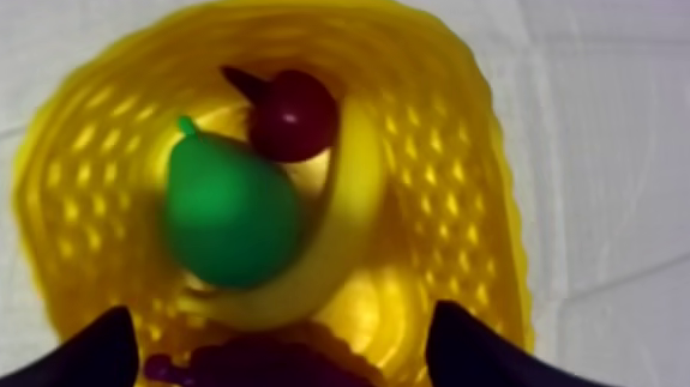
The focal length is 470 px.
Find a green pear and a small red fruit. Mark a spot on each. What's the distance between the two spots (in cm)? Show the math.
Green pear: pixel (229, 212), depth ≈ 20.1 cm
Small red fruit: pixel (295, 115), depth ≈ 21.0 cm
Offset across the image ≈ 5.3 cm
Depth offset = 21.0 - 20.1 = 0.9 cm
Distance = √(offset across the image² + depth offset²) = √(5.3² + 0.9²) = 5.4 cm
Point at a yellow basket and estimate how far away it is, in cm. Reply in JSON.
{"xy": [485, 171], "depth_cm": 17.5}
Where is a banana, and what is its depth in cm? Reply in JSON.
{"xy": [334, 236], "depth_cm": 23.1}
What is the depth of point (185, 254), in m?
0.211
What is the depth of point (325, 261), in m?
0.231
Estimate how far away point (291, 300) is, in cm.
23.3
